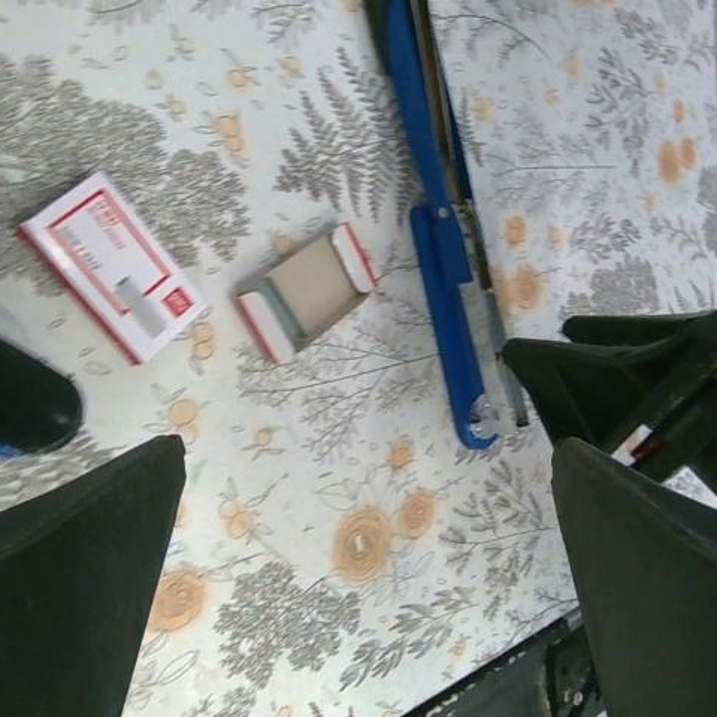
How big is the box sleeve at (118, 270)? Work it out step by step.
Actual size ≈ 6.7 cm
Opposite edges: (59, 196), (171, 338)
Apparent size = √((171 − 59)² + (338 − 196)²) = 181 px
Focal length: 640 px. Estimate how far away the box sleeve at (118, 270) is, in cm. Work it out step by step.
Distance = focal length × actual size ÷ apparent size = 640 × 6.7 ÷ 181 = 23.7 cm
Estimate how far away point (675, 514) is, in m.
0.095
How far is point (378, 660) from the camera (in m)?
0.357
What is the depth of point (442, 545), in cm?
38.9
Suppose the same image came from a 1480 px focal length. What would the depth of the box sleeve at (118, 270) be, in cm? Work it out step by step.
Distance = focal length × actual size ÷ apparent size = 1480 × 6.7 ÷ 181 = 54.8 cm
